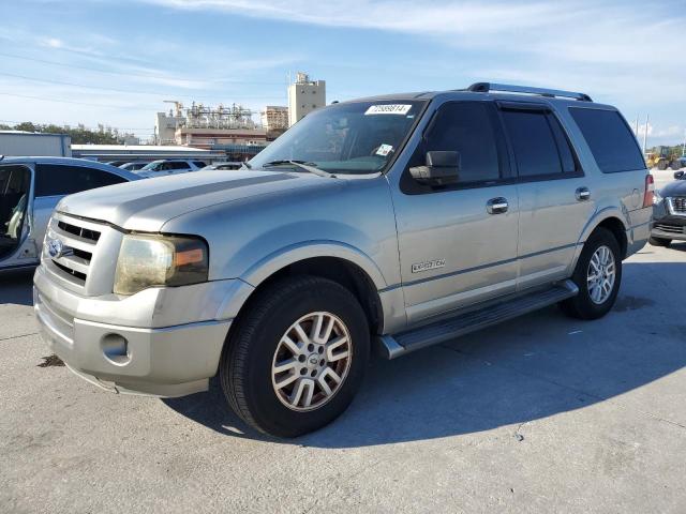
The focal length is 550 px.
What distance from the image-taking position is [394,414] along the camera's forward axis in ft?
10.9

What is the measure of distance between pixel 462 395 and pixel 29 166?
565 cm

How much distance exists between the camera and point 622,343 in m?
4.57

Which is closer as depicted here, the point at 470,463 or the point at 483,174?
the point at 470,463

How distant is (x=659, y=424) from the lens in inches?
127

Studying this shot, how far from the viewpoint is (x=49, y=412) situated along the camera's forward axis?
3.35 metres

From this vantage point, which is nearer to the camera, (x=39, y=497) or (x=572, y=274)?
(x=39, y=497)

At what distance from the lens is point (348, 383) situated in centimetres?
322

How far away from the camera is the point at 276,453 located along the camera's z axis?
2.91 metres

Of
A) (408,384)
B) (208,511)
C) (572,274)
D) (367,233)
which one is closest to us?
(208,511)

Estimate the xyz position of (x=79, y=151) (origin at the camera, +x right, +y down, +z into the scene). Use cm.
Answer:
(-2514, -1009, 5281)

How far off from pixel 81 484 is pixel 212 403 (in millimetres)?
985

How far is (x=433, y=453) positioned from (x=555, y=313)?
9.86ft

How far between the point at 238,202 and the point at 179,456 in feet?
4.46

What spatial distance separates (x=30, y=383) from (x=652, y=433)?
3.94 m

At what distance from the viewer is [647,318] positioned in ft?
17.3

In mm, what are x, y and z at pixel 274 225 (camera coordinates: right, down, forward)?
(-349, -162, 2832)

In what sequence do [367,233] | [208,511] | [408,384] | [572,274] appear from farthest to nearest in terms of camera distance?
[572,274] → [408,384] → [367,233] → [208,511]

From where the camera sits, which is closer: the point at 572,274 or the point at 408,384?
the point at 408,384

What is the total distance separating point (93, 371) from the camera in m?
2.71

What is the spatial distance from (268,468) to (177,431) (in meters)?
0.69

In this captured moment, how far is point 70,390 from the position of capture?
144 inches

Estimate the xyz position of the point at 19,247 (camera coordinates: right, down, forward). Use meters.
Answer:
(-3.61, -0.10, 6.17)
